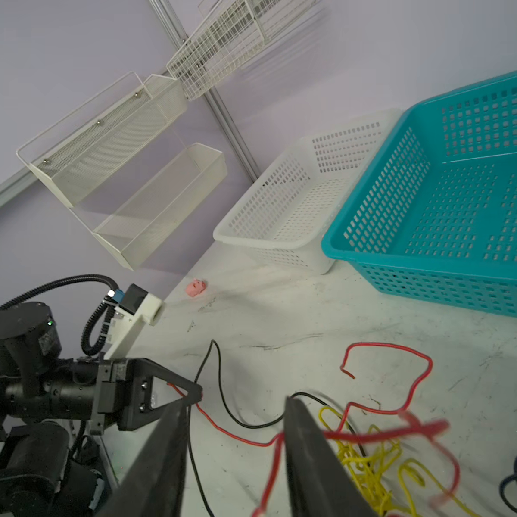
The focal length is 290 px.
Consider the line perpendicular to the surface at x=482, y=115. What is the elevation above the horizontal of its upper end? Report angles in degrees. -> about 13°
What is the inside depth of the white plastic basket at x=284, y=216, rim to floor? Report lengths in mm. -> about 97 millimetres
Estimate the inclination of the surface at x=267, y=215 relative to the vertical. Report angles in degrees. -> about 14°
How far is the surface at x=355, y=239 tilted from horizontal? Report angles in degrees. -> about 77°
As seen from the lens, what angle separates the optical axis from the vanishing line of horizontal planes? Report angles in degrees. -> about 31°
